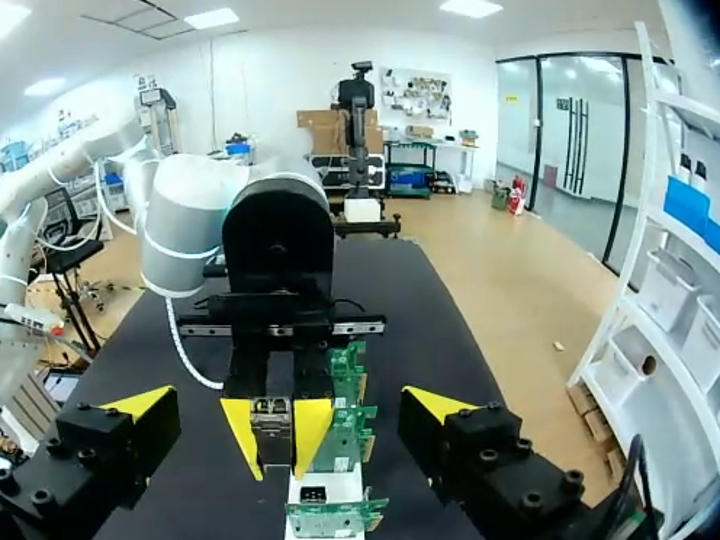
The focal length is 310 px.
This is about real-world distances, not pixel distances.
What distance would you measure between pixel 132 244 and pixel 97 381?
10.200 ft

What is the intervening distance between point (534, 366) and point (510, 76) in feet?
14.091

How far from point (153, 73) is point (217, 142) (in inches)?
59.44

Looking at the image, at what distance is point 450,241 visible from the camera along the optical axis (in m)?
2.739

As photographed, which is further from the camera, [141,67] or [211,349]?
[141,67]

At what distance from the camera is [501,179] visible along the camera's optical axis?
14.572 feet

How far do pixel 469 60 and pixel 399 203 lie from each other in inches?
102.88

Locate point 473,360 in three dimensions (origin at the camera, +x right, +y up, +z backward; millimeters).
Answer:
(190, -142, -461)

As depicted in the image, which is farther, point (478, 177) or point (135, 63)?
point (478, 177)

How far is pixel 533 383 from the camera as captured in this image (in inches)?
51.81

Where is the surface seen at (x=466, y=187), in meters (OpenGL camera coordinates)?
(1.620, 1.207, -4.272)

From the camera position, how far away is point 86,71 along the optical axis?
2.446 meters

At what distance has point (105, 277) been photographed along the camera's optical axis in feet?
6.664

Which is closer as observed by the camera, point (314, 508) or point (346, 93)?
point (314, 508)

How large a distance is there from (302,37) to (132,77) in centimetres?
245.4

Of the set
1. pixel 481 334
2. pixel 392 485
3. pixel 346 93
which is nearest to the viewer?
pixel 392 485

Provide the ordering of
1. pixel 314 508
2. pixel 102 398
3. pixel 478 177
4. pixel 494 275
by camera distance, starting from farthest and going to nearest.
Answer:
pixel 478 177, pixel 494 275, pixel 102 398, pixel 314 508

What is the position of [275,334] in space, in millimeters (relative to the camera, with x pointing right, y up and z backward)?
(-53, -41, -186)

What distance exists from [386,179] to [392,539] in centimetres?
386.5

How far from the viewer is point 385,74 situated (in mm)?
3522

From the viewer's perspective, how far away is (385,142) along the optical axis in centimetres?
368.7

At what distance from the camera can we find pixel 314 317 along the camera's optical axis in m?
0.190

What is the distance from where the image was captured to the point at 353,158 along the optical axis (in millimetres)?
2456
